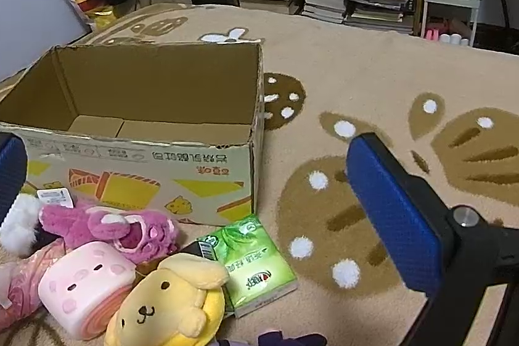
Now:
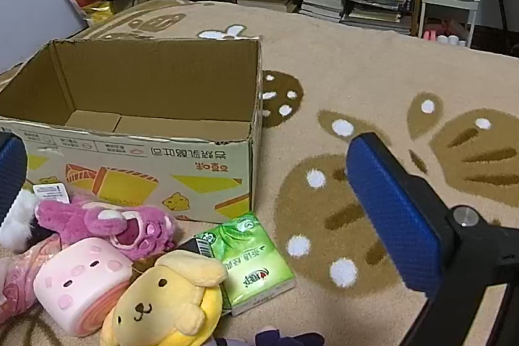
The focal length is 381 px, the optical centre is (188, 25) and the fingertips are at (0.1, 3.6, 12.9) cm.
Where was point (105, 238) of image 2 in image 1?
[108, 242]
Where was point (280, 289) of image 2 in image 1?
[283, 291]
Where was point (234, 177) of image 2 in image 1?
[235, 180]
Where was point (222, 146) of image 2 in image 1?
[223, 150]
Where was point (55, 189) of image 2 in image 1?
[58, 194]
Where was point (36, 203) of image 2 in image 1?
[39, 208]
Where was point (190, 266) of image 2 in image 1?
[191, 269]
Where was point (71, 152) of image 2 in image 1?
[74, 157]
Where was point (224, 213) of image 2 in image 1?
[226, 216]
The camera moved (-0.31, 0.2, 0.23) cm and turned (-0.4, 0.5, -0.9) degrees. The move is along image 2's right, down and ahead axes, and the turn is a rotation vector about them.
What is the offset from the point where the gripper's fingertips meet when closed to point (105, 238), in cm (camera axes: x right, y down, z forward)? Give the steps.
In image 1: (108, 242)
Lens distortion: too large to triangulate
Estimated depth ≈ 27.0 cm
Right of the camera ≈ -6.7 cm
Down from the camera ≈ 17.3 cm
From the fingertips = (right, down, depth) − fingertips = (-6.7, 17.3, 27.0) − (0.1, 3.6, 12.9) = (-6.8, 13.7, 14.1) cm
Between the fingers? no
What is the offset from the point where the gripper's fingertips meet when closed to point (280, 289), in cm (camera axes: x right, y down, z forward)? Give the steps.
In image 1: (283, 291)
Lens distortion: too large to triangulate
Estimated depth ≈ 23.1 cm
Right of the camera ≈ 7.0 cm
Down from the camera ≈ 19.9 cm
From the fingertips = (right, down, depth) − fingertips = (7.0, 19.9, 23.1) − (0.1, 3.6, 12.9) = (6.9, 16.3, 10.2) cm
Between the fingers? no
